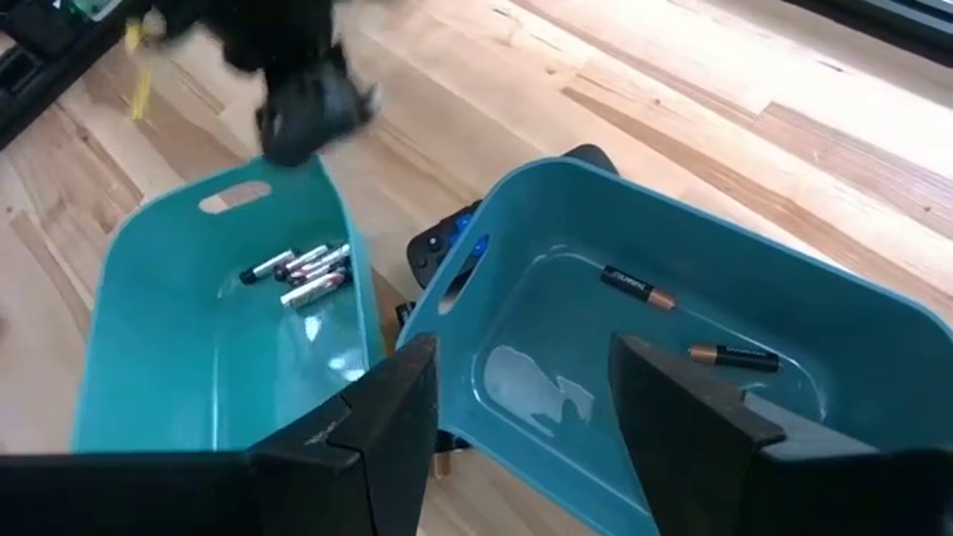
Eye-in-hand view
Operator: For the hand to aim right at the battery at (x=733, y=356), up or down according to its camera? Answer in JSON.
Robot: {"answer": "down"}
Operator: What's the forward offset of the battery at (x=733, y=356) from the fingertips along the tool axis in cm? Answer in JSON.
Robot: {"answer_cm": 12.9}
Operator: Is the darker teal bin at (x=568, y=221) leftward or rightward of the gripper? Answer in JSON.
Robot: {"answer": "right"}
Operator: Along the gripper's pointing direction, would the darker teal bin at (x=568, y=221) lie beyond a 34cm advance? Answer in JSON.
Robot: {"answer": false}
Operator: Could you tell me how far to the left or right the battery at (x=733, y=356) is from the fingers in cm? Answer in JSON. Use signs: + is right.
Robot: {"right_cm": 12.1}
